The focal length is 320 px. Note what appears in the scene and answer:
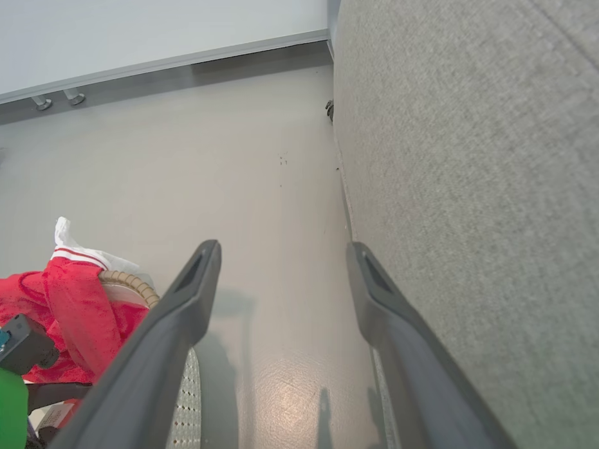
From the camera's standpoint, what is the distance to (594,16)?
0.095 meters

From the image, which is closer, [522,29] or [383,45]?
[522,29]

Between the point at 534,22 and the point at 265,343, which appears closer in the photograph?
the point at 534,22

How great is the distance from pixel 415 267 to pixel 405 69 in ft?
0.319

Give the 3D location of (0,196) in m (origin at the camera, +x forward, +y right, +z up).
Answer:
(0.541, -0.574, 0.054)

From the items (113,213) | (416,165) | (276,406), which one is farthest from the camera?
(113,213)

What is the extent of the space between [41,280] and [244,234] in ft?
0.813

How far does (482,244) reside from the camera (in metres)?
0.107

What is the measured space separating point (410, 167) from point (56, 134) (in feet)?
2.494

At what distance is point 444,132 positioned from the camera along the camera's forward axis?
12.8 cm

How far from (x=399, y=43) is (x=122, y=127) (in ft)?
2.024

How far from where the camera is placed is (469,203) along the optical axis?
4.47 inches

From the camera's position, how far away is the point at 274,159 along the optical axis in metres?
0.522

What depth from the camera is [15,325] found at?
215mm

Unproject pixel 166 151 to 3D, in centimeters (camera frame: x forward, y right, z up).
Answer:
(56.0, -24.5, 13.5)

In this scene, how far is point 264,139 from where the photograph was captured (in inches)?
21.64

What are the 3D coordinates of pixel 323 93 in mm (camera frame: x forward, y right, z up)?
(601, 44, 248)

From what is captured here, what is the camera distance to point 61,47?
537mm

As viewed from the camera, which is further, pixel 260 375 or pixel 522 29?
pixel 260 375

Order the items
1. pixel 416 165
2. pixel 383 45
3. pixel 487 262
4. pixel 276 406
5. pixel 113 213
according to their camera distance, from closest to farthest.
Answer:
pixel 487 262 → pixel 416 165 → pixel 383 45 → pixel 276 406 → pixel 113 213

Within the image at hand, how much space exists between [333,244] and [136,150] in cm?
41.3

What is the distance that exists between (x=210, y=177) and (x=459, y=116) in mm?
446

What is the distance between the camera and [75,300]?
0.247 m
